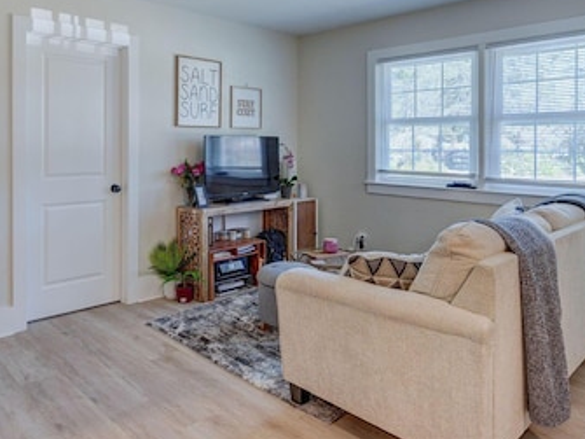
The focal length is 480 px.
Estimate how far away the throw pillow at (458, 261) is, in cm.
177.8
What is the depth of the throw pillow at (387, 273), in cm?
203.5
